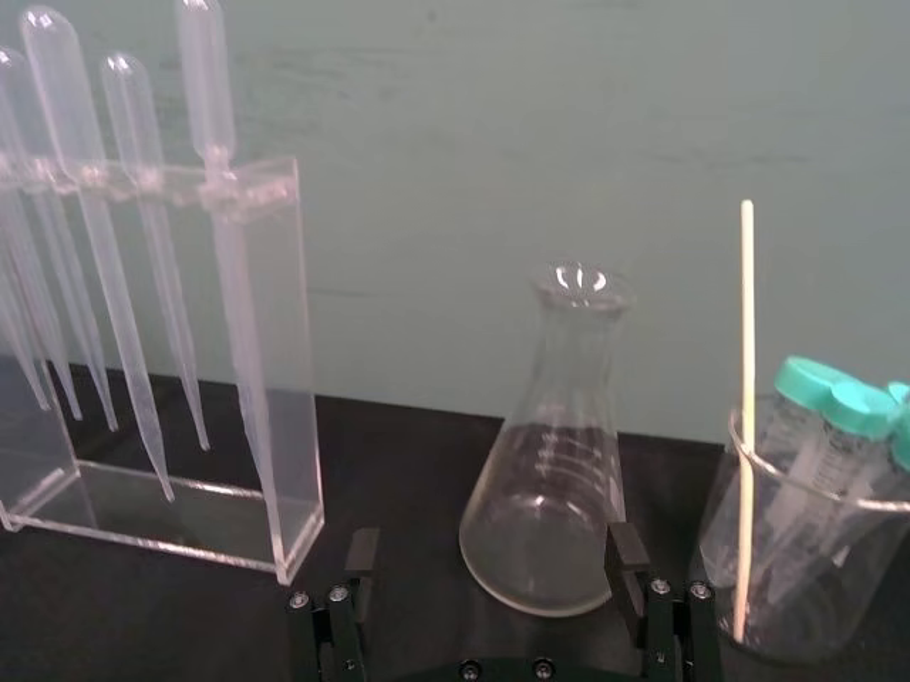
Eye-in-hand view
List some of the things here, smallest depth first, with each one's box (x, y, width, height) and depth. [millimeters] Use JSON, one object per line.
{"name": "plastic transfer pipette", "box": [20, 7, 153, 493], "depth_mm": 178}
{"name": "plastic transfer pipette", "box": [176, 0, 96, 486], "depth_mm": 180}
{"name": "plastic transfer pipette", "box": [101, 53, 108, 397], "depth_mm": 181}
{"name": "plastic transfer pipette", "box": [0, 47, 117, 384], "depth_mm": 203}
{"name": "glass beaker", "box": [691, 411, 219, 253], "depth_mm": 225}
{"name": "glass beaker", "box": [459, 261, 174, 356], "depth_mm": 239}
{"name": "plastic transfer pipette", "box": [0, 247, 50, 164], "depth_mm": 254}
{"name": "clear acrylic rack", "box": [0, 0, 324, 584], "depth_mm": 402}

